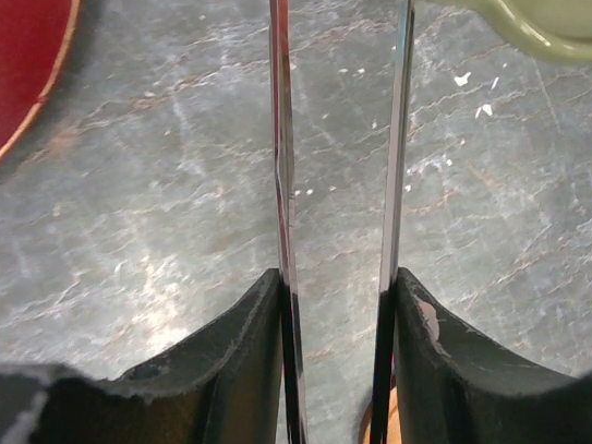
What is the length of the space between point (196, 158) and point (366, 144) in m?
0.098

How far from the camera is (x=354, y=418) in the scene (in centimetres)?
29.4

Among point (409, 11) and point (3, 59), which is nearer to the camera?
point (3, 59)

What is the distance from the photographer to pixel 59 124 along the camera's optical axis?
0.852 ft

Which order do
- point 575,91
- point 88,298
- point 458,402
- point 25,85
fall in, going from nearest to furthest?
point 458,402 < point 25,85 < point 88,298 < point 575,91

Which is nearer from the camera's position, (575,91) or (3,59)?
(3,59)

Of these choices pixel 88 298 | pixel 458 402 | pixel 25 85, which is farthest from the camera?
pixel 88 298

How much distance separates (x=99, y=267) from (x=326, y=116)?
15.2cm

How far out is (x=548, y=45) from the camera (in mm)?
273

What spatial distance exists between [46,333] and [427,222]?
22.6 cm

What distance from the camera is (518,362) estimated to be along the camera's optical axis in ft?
0.249

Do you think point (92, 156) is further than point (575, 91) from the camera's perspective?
No

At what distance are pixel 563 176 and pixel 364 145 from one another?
0.139m

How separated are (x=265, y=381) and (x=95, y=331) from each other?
20.0cm

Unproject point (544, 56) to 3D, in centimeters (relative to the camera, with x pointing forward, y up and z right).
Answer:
(28.1, 10.5, 15.6)

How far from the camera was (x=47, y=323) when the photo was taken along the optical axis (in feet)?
0.879

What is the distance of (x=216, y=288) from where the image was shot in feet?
0.909

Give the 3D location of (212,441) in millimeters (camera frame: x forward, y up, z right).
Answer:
(63, -29, -11)

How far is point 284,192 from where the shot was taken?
277 millimetres

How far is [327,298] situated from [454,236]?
8.9 centimetres

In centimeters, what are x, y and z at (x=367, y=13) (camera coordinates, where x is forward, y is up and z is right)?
(27.3, 12.2, 4.3)

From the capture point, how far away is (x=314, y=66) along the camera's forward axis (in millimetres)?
272

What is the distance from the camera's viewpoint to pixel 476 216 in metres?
0.292
